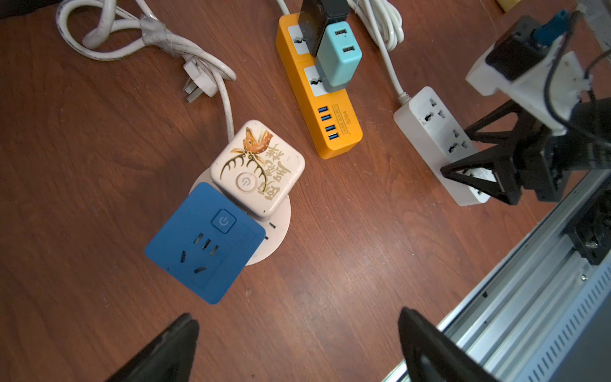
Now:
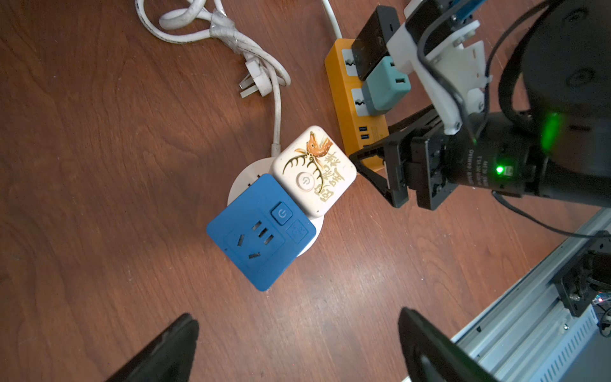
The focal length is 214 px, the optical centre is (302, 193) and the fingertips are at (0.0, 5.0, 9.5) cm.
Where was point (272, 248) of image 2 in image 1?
[218, 258]
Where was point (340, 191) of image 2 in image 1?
[288, 185]
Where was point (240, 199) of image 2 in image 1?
[176, 214]
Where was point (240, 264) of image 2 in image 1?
[185, 280]
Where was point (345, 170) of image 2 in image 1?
[290, 162]
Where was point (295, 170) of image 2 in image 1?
[234, 173]
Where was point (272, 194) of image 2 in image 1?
[211, 202]
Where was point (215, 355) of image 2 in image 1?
[202, 364]
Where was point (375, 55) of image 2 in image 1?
[320, 26]
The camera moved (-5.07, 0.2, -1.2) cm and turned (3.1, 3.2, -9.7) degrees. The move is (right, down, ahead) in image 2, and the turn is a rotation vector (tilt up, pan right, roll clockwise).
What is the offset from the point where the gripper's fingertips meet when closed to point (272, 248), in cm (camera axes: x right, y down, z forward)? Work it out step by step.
In image 1: (218, 258)
Lens distortion: small
Without the rotation = (218, 258) rotated by (-3.1, -3.2, 9.7) degrees = (191, 256)
Disparity in x = 191 − 272 = -81 px
Pixels from centre = 191 − 302 = -111 px
Depth = (focal length × move right − pixels from centre × move ahead) ÷ disparity = (214 × (-5.07) − (-111) × (-1.2)) ÷ (-81) = (-1084.98 − 133.2) ÷ (-81) = -1218.18 ÷ (-81) = 15.0 cm
Right of the camera ≈ -2.1 cm
Down from the camera ≈ 3.6 cm
From the fingertips = (right, down, depth) − fingertips = (-2.1, 3.6, 15.0) − (0.0, 5.0, 9.5) = (-2.1, -1.4, 5.5) cm
Between the fingers? no
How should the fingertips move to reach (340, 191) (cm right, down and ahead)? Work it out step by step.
In image 1: (288, 185)
Lens distortion: small
Without the rotation = (288, 185) rotated by (-3.1, -3.2, 9.7) degrees = (277, 193)
Disparity in x = 277 − 340 = -63 px
Pixels from centre = 277 − 302 = -25 px
Depth = (focal length × move right − pixels from centre × move ahead) ÷ disparity = (214 × (-5.07) − (-25) × (-1.2)) ÷ (-63) = (-1084.98 − 30) ÷ (-63) = -1114.98 ÷ (-63) = 17.7 cm
Right of the camera = (x − centre x) × depth ÷ focal length = (340 − 302) × 17.7 ÷ 214 = 3.1 cm
Down from the camera = (y − centre y) × depth ÷ focal length = (191 − 193) × 17.7 ÷ 214 = -0.2 cm
From the fingertips = (right, down, depth) − fingertips = (3.1, -0.2, 17.7) − (0.0, 5.0, 9.5) = (3.1, -5.2, 8.2) cm
Between the fingers? no
